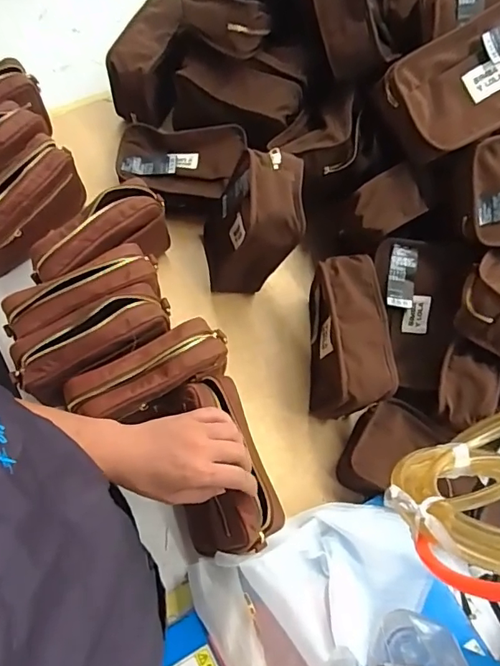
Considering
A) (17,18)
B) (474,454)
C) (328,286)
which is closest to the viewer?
(474,454)

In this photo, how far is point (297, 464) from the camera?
63.5 centimetres

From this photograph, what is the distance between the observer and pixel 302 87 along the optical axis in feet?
2.34

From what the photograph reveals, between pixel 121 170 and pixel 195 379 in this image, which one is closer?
pixel 195 379

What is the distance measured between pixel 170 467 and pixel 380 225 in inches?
15.56

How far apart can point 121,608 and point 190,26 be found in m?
0.72

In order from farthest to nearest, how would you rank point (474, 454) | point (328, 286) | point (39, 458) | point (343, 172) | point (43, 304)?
point (343, 172)
point (328, 286)
point (43, 304)
point (474, 454)
point (39, 458)

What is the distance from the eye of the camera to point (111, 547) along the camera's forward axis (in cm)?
36.9

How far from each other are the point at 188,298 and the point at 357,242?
0.834ft

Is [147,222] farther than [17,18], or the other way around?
[17,18]

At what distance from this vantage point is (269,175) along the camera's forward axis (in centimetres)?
57.8

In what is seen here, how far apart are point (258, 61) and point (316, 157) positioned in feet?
0.57

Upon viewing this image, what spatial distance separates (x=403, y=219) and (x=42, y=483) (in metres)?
0.51

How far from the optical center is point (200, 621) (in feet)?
1.71

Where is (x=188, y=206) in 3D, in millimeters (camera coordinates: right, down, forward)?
(-94, -187, 722)

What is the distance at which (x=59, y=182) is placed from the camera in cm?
64.0

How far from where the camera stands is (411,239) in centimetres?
64.1

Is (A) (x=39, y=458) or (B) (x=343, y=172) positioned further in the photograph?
(B) (x=343, y=172)

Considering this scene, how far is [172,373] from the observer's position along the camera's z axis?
541 millimetres

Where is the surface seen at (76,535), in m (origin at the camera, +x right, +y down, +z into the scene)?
(-0.123, 0.144, 0.325)

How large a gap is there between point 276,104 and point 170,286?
0.969 feet

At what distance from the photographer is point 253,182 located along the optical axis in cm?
57.4

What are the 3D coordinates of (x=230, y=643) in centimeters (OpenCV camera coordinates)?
(-2.3, 33.3, 50.0)
